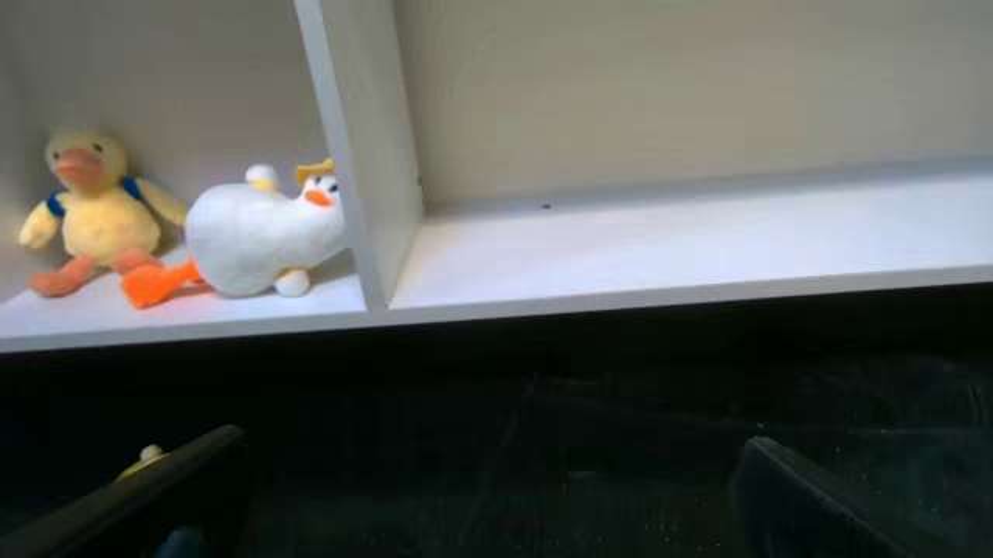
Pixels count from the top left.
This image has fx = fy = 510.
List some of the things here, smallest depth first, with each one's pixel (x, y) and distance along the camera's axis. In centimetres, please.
white duck plush toy: [249, 237], 32.9 cm
yellow duck plush toy: [103, 213], 39.9 cm

